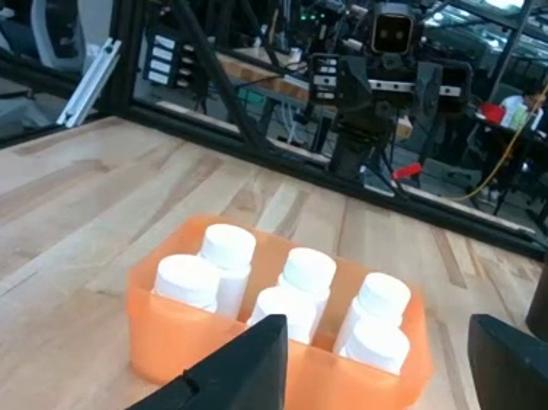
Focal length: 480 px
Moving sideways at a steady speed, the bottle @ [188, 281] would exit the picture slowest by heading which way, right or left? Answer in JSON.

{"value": "right"}

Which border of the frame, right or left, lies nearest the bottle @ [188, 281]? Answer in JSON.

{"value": "left"}

